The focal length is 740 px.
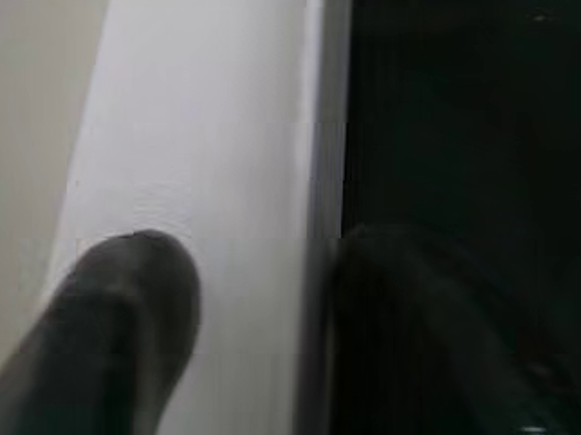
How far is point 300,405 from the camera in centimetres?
8.6

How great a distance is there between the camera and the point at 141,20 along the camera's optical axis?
0.557ft

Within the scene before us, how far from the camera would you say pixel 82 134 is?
0.160 metres

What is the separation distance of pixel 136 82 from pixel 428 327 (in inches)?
4.26

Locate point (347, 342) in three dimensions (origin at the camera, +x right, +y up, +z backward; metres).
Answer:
(0.007, -0.016, -0.098)

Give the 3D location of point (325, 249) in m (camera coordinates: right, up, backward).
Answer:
(0.004, -0.004, -0.100)

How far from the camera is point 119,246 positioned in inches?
3.40

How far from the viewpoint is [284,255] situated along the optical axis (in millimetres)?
98

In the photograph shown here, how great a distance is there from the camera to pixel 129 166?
15.4cm

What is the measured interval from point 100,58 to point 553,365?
129mm

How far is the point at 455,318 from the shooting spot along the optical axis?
73 mm

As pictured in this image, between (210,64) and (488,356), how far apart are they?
4.14 inches

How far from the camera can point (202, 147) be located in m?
0.147

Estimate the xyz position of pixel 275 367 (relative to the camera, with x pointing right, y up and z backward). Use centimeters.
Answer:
(-0.2, -1.8, -8.8)

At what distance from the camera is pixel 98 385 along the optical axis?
0.202 ft
